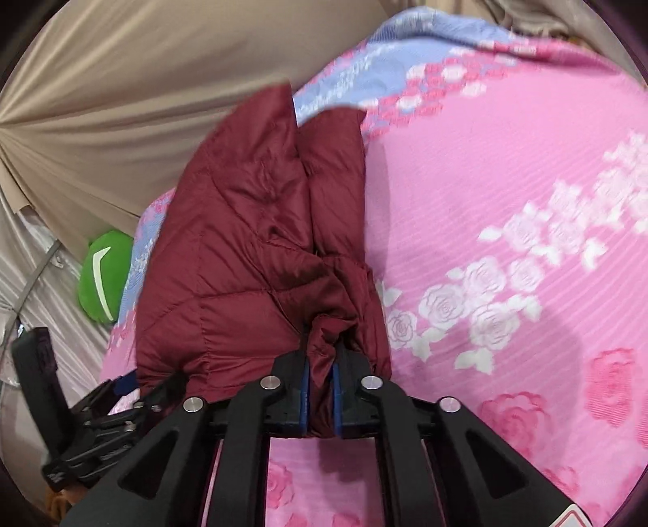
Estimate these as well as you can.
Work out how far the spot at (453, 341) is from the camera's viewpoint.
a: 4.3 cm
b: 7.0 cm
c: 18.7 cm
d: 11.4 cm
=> d: 11.4 cm
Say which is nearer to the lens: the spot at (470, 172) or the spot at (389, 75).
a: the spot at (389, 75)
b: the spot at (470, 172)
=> b: the spot at (470, 172)
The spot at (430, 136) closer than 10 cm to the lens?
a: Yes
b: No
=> b: No
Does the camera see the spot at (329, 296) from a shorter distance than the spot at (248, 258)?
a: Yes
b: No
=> a: Yes
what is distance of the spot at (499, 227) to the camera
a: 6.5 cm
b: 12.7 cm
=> b: 12.7 cm
